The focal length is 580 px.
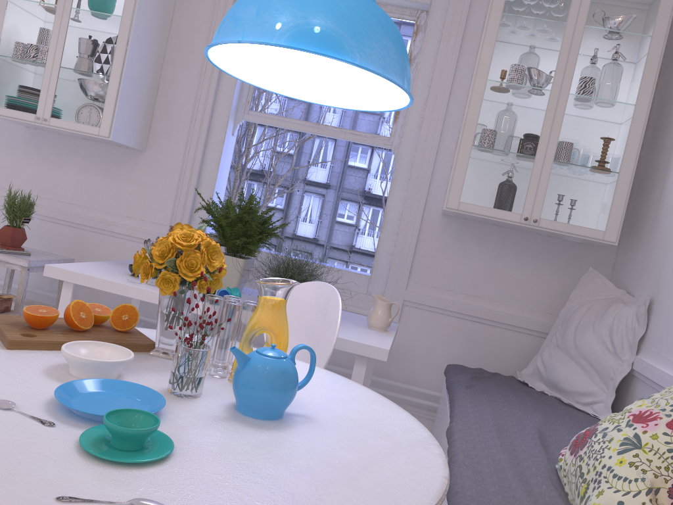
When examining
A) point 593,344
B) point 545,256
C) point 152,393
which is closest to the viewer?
point 152,393

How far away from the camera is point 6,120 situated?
3.42 meters

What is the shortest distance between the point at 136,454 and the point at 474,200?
7.31 ft

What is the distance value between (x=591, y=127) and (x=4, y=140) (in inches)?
134

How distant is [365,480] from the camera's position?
3.31ft

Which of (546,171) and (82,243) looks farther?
(82,243)

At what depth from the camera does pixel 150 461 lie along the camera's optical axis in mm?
910

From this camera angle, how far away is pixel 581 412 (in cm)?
251

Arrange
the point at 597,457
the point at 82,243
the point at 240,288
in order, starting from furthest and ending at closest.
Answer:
1. the point at 82,243
2. the point at 240,288
3. the point at 597,457

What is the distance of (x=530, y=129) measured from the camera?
278 centimetres

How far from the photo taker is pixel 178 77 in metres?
3.47

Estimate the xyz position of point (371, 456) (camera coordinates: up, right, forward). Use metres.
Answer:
(-0.39, 0.07, 1.13)

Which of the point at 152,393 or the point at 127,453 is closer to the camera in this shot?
the point at 127,453

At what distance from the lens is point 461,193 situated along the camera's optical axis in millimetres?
2830

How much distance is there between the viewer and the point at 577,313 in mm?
2854

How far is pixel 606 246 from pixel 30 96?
10.6 ft

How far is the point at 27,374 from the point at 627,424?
1341 mm

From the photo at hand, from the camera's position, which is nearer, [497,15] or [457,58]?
[497,15]

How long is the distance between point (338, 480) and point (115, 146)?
3.06 metres

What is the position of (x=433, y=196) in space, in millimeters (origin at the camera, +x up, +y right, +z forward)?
(309, 539, 3242)

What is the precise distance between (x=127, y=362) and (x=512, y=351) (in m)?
2.43

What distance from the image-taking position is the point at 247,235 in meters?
2.82

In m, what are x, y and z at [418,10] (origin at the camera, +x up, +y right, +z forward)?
(1.40, 0.48, 3.37)
